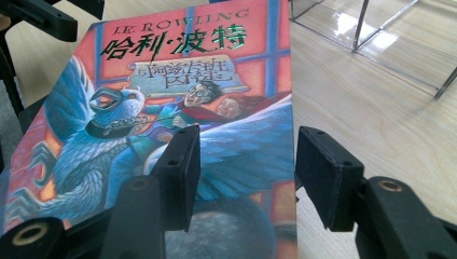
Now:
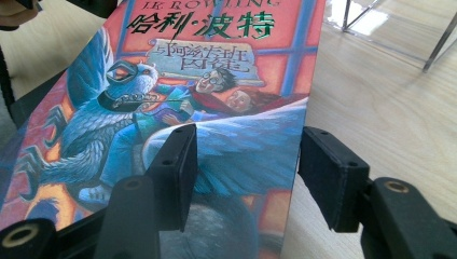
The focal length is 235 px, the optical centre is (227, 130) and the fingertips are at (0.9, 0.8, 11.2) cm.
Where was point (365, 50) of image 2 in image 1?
[375, 72]
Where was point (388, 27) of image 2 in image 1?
[399, 50]
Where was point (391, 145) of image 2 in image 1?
[399, 173]
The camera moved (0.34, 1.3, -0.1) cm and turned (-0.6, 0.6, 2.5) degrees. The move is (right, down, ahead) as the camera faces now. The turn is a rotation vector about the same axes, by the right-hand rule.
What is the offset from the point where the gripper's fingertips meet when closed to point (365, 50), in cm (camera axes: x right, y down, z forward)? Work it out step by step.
Same point in image 1: (375, 72)
Lens distortion: small, but the parallax is too slight for a reliable depth
Estimated depth: about 21.3 cm
Right of the camera: about 12.7 cm
Down from the camera: about -7.3 cm
From the fingertips = (right, down, depth) - fingertips = (12.7, -7.3, 21.3) - (0.9, 0.8, 11.2) = (11.8, -8.1, 10.1) cm
Between the fingers? no
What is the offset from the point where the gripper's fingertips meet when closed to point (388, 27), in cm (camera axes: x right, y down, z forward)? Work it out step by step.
Same point in image 1: (399, 50)
Lens distortion: small
With the camera's turn undone = (399, 50) rotated by (0.6, -0.6, -2.5) degrees = (392, 40)
Parallax in y = 40 - 27 = 13 px
Pixels from centre = 40 - 130 = -90 px
Depth = (focal length * move down - pixels from centre * move ahead) / parallax = (235 * 1.3 - (-90) * (-0.1)) / 13 = (305.5 - 9) / 13 = 296.5 / 13 = 22.8 cm
Right of the camera: about 15.8 cm
Down from the camera: about -10.1 cm
From the fingertips = (right, down, depth) - fingertips = (15.8, -10.1, 22.8) - (0.9, 0.8, 11.2) = (14.9, -10.9, 11.6) cm
Between the fingers? no
